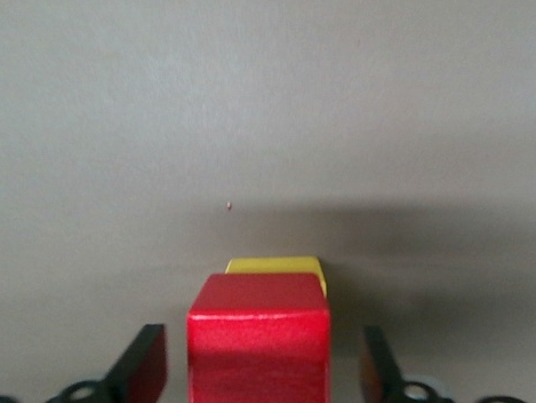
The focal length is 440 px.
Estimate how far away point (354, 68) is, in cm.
23.7
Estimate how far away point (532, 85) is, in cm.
23.9
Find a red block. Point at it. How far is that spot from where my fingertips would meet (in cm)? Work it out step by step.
Where the fingertips would meet: pixel (262, 344), depth ≈ 16.4 cm
Red block: pixel (257, 326), depth ≈ 14.7 cm
Ahead = object depth − fingertip depth = 14.7 − 16.4 = -1.7 cm
Right of the fingertips ≈ -0.1 cm
Down from the fingertips ≈ -1.2 cm
Total distance = √(ahead² + right² + down²) = √((-1.7)² + (-0.1)² + (-1.2)²) = 2.1 cm
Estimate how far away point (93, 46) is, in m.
0.234
